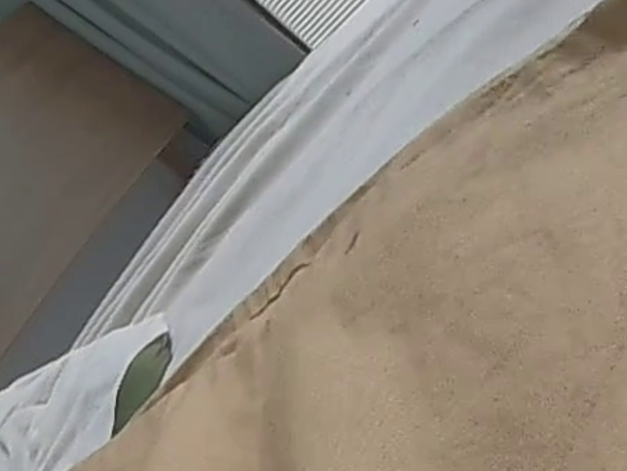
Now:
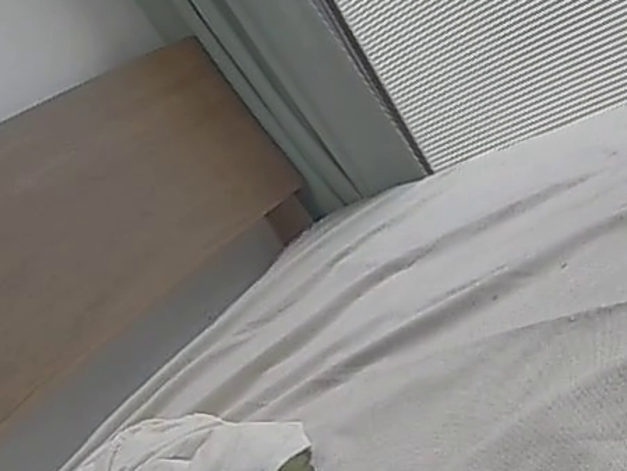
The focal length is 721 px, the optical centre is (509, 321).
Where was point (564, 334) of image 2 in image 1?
[410, 72]
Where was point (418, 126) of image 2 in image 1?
[297, 22]
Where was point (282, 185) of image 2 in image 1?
[166, 121]
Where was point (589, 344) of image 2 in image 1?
[436, 61]
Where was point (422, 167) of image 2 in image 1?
[305, 50]
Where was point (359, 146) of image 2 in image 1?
[238, 58]
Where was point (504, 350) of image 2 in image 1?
[350, 126]
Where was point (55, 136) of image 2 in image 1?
out of view
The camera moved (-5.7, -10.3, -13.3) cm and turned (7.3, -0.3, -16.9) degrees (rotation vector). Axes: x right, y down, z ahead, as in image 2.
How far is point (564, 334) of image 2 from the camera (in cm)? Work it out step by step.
Match in image 1: (410, 72)
Lens distortion: too large to triangulate
Depth ≈ 51.9 cm
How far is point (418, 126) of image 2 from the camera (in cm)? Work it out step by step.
Match in image 1: (297, 22)
Lens distortion: too large to triangulate
Depth ≈ 141.8 cm
